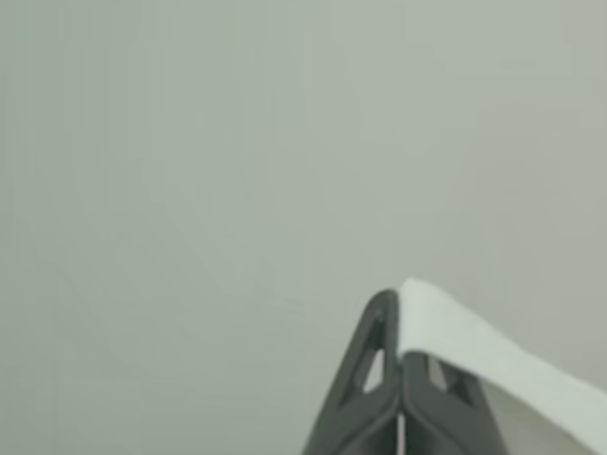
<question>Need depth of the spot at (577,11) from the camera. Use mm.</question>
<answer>616 millimetres</answer>
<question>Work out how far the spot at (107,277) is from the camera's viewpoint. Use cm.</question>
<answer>63.3 centimetres</answer>
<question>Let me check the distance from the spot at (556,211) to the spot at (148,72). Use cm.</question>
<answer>42.2 centimetres</answer>
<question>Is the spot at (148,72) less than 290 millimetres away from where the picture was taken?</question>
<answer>No</answer>
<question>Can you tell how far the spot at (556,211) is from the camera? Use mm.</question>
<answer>635 millimetres</answer>
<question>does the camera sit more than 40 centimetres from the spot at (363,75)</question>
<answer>Yes</answer>
